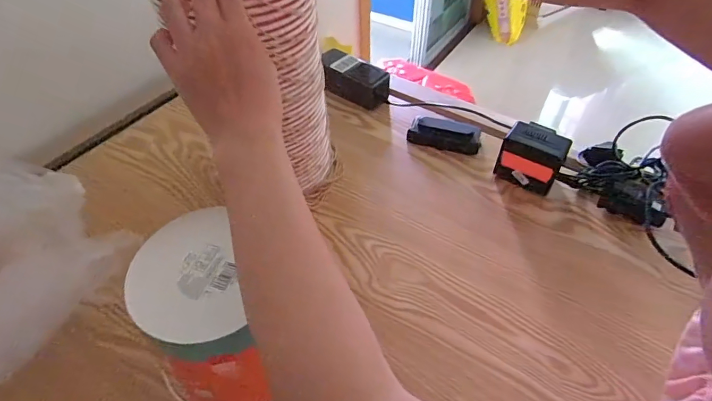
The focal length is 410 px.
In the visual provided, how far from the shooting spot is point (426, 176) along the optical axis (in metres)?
0.596

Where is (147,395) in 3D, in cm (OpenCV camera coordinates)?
(-20.5, 19.3, 40.5)

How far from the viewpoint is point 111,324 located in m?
0.436

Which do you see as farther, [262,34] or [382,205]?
[382,205]

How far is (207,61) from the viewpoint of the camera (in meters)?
0.288

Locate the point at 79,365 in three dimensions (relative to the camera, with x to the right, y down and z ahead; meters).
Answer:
(-0.278, 0.166, 0.413)

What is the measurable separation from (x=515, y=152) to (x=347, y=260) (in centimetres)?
26.5

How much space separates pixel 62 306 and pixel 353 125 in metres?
0.446

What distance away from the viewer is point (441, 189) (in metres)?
0.582

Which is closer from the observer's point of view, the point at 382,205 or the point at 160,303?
the point at 160,303

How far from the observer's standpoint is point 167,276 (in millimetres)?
340

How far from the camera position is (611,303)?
1.516 ft

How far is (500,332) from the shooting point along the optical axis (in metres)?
0.442

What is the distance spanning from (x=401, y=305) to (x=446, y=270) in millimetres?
75

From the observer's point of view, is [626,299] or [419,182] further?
[419,182]

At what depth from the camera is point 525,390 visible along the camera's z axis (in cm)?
40.6

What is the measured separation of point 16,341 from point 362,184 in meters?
0.419

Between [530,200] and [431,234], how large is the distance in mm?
152

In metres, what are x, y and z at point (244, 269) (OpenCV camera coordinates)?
(-0.075, 0.046, 0.275)

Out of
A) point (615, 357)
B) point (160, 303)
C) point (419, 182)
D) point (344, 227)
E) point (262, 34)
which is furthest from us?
point (419, 182)

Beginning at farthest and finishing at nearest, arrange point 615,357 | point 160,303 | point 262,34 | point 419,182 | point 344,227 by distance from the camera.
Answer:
point 419,182
point 344,227
point 615,357
point 262,34
point 160,303

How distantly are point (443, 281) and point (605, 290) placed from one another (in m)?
0.185

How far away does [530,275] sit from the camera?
488mm
